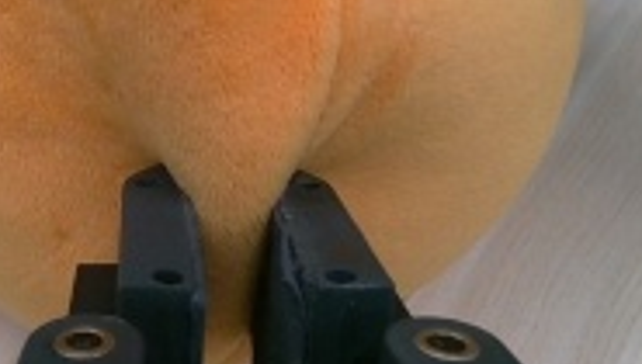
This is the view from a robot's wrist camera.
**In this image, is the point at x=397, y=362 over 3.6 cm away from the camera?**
yes

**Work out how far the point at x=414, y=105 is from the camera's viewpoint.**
approx. 10.5 cm

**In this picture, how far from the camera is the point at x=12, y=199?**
approx. 9.8 cm

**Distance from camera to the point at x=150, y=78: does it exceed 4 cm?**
yes

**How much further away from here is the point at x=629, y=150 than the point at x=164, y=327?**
approx. 14.3 cm

